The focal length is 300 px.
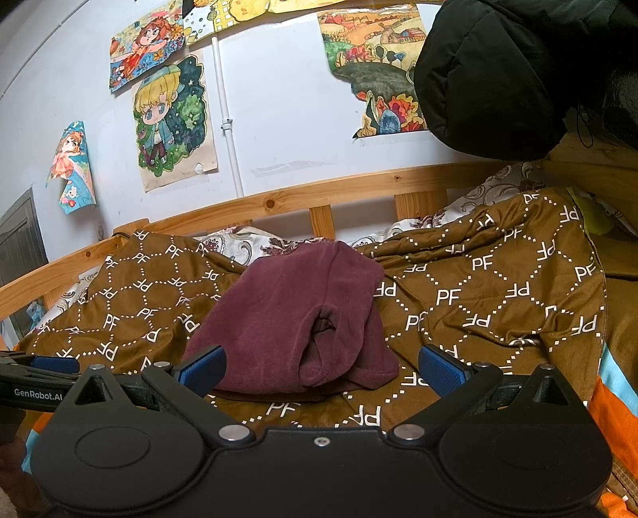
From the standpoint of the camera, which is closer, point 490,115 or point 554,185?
point 490,115

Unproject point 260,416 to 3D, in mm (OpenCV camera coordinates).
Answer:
(-68, 155, 296)

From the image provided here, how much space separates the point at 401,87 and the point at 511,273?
51.5cm

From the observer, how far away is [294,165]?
693 mm

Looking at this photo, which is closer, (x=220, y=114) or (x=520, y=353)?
(x=520, y=353)

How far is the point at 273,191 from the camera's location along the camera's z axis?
65.2cm

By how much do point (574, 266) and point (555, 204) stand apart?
11.5 cm

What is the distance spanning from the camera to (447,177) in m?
0.592

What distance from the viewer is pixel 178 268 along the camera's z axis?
54.8 cm

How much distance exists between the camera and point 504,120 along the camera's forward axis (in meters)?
0.319

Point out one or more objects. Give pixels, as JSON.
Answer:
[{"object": "folded maroon garment", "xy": [291, 315]}]

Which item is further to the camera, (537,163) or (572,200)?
(537,163)

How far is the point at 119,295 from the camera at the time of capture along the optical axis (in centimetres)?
44.0

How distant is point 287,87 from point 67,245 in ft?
3.336

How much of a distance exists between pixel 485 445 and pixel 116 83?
3.641 feet

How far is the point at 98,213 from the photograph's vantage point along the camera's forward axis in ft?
2.610

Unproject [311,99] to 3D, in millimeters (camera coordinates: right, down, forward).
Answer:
(-30, -423, 633)

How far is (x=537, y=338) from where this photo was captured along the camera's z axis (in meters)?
0.251
